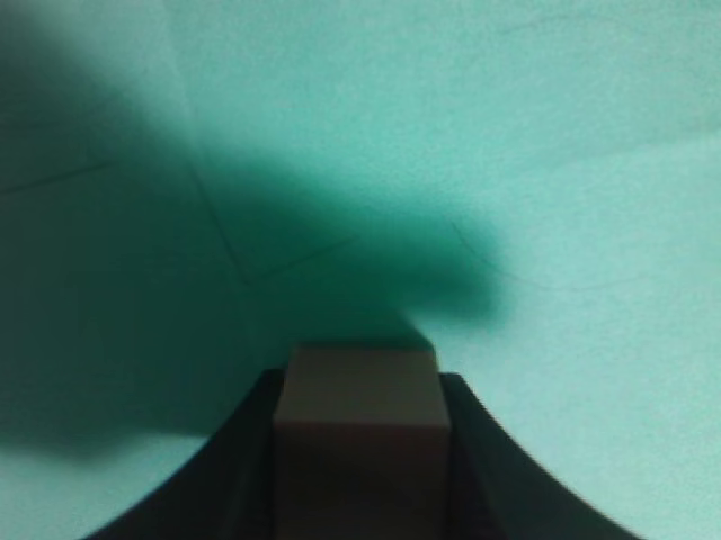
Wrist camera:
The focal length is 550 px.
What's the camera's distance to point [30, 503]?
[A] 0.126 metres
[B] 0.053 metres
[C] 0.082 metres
A
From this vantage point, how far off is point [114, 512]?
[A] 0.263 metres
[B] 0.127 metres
B
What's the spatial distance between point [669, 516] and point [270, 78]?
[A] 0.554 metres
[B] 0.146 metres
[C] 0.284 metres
B
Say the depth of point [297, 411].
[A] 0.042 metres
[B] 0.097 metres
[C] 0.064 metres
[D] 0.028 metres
B
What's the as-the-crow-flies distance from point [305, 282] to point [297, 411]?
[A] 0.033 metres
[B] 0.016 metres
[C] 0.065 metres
A
